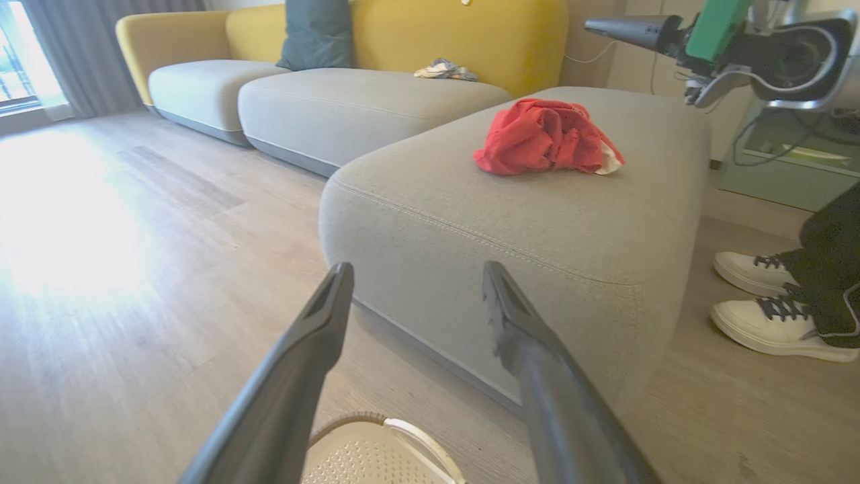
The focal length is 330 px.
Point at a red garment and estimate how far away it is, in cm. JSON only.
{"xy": [545, 136], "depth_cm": 45.3}
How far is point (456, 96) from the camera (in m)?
1.005
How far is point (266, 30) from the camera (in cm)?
192.3
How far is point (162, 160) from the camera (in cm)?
155.4
